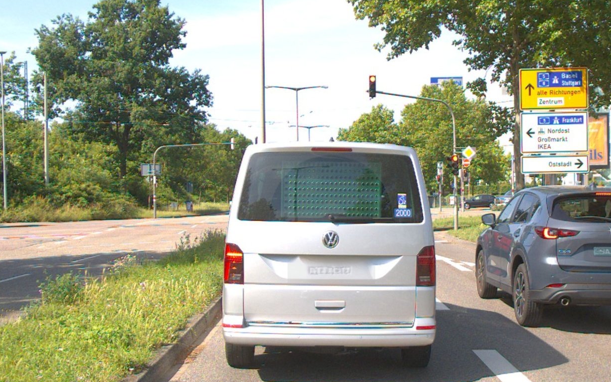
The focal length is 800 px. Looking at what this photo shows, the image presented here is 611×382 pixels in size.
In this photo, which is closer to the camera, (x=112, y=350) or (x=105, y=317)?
(x=112, y=350)

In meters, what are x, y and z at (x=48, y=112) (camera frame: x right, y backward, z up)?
(-19.99, -63.85, 5.81)

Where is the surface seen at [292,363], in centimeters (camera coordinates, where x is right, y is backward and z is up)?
(-10, -638, -130)

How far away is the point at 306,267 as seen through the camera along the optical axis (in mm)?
6460

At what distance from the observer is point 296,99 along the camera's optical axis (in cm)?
6776

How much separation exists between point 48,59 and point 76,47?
9.43 feet

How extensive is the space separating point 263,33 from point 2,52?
1035 inches

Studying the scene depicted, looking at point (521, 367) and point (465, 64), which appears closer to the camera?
point (521, 367)

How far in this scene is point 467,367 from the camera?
23.5ft

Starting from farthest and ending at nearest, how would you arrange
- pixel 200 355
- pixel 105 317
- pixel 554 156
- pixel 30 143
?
1. pixel 30 143
2. pixel 554 156
3. pixel 105 317
4. pixel 200 355

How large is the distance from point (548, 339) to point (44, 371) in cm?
536

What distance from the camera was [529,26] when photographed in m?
26.6

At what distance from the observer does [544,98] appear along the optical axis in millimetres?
23123

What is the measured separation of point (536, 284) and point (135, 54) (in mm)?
70476

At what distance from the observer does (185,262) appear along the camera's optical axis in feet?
47.6

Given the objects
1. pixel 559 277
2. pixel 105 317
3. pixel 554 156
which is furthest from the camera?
pixel 554 156

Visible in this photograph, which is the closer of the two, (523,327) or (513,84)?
(523,327)

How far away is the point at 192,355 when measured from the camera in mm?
7727

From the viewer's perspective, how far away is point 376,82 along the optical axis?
3166cm

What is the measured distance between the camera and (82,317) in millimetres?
7797

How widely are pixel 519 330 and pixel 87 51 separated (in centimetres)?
7411

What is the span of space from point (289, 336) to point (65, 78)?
74.5m

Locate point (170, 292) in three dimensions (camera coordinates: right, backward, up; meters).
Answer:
(-1.65, -9.92, -1.19)
